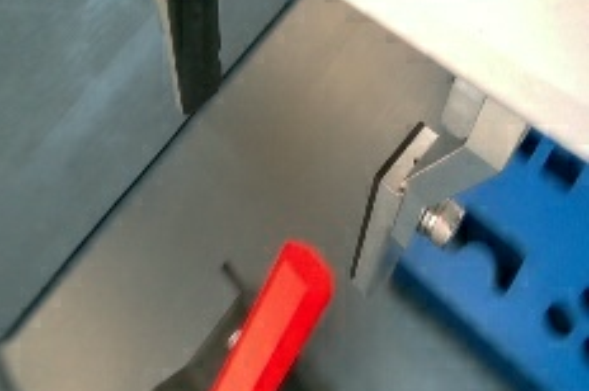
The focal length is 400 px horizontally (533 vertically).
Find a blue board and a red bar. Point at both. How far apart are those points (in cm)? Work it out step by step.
Blue board: at (516, 278), depth ≈ 29.0 cm
Red bar: at (298, 285), depth ≈ 24.6 cm
Offset across the image ≈ 16.6 cm
Depth offset = 29.0 - 24.6 = 4.4 cm
Total distance = sqrt(offset across the image^2 + depth offset^2) = sqrt(16.6^2 + 4.4^2) = 17.2 cm
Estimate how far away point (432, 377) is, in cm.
33.1
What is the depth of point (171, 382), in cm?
34.8
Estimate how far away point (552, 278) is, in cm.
28.6
